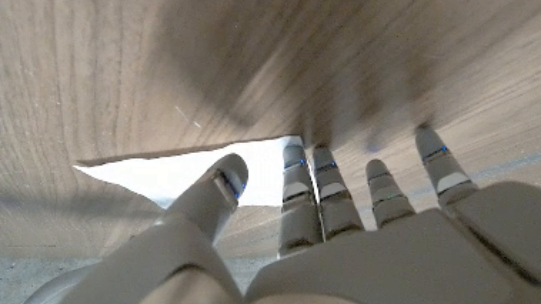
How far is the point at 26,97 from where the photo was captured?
0.484 feet

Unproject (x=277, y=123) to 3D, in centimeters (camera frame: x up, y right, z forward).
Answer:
(1.4, 0.4, 17.1)

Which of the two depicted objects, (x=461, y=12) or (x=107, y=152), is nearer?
(x=461, y=12)

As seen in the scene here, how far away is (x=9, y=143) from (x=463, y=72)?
0.239 m

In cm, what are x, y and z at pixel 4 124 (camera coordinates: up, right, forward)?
(1.3, -13.4, 17.0)

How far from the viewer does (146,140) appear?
0.618ft

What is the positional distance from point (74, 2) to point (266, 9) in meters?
0.058

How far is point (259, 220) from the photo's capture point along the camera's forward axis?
419mm

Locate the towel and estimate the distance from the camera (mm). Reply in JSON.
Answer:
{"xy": [147, 176], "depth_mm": 239}

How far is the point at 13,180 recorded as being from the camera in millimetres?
250

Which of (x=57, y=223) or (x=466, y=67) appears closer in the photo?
(x=466, y=67)

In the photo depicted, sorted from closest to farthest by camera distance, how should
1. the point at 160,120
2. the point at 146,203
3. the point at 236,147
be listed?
the point at 160,120 < the point at 236,147 < the point at 146,203

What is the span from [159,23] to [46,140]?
123 mm

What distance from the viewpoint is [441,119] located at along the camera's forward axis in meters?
0.170

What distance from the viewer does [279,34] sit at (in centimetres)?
11.2

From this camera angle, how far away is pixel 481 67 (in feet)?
0.423

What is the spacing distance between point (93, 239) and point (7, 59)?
0.456 meters

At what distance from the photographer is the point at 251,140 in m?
0.188
